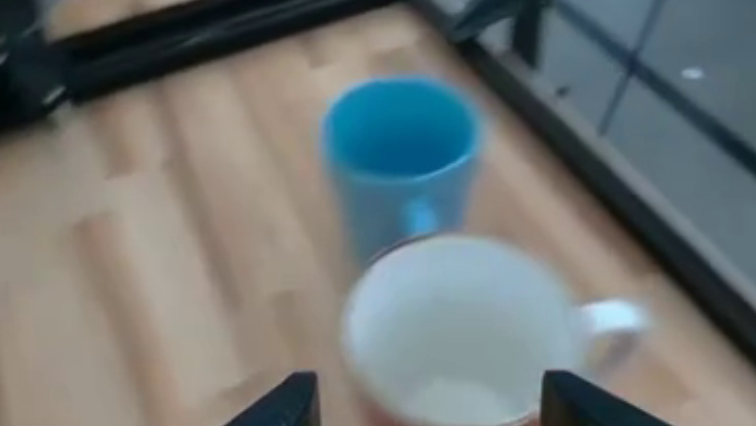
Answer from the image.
**Question:** Is the blue mug still farther away than 770 millimetres along the line the tool tip is pointing? Answer yes or no.
**Answer:** no

